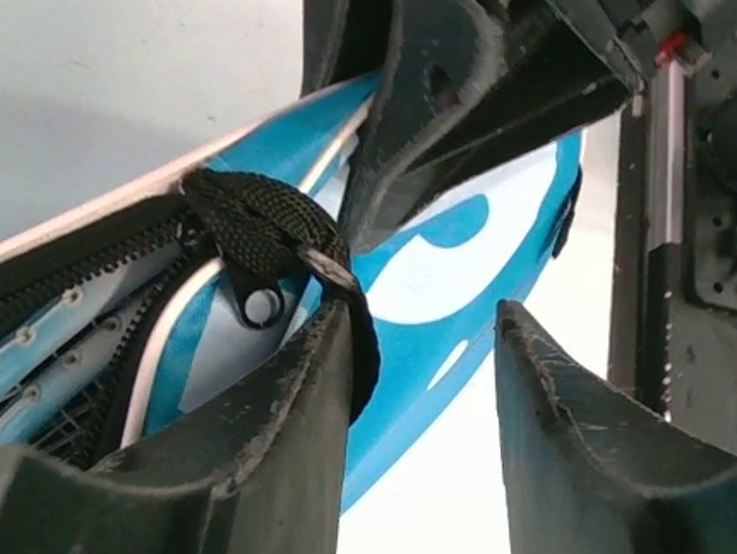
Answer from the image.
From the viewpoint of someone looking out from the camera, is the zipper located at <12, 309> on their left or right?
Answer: left
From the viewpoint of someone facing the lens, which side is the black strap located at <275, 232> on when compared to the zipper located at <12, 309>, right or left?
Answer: left
